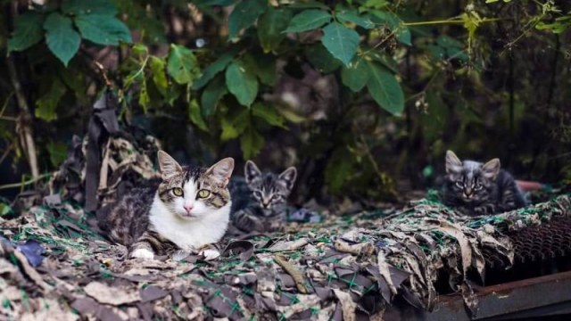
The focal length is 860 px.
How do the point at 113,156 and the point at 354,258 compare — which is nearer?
the point at 354,258

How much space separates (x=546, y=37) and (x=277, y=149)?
2192 millimetres

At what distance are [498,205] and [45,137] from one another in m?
2.89

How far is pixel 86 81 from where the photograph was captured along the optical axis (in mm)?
5531

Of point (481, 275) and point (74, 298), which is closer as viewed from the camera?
point (74, 298)

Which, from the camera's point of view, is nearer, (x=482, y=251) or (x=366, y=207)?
(x=482, y=251)

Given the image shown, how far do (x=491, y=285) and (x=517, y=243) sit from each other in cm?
25

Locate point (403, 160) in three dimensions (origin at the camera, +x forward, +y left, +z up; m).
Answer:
(6.88, -0.94, 0.00)

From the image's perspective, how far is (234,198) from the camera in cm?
530

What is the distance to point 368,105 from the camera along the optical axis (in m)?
6.12

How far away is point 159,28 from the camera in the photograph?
5418 millimetres

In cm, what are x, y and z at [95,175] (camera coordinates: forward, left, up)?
(486, 108, -8)

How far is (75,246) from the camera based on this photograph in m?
3.79

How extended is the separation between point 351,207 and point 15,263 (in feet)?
10.5

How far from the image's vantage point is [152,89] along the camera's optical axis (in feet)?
17.3

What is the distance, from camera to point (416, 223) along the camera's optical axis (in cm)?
410

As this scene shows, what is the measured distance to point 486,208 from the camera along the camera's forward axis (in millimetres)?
4934

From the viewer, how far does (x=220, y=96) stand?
495cm

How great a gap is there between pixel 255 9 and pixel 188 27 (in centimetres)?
170

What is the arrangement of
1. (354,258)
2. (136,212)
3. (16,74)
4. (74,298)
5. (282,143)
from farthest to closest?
(282,143) > (16,74) > (136,212) > (354,258) > (74,298)

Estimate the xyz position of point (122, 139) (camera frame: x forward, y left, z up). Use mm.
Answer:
(4910, 929, 120)

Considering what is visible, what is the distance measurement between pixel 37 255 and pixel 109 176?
1.74m

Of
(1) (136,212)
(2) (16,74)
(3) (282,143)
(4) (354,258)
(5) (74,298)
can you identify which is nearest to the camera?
(5) (74,298)
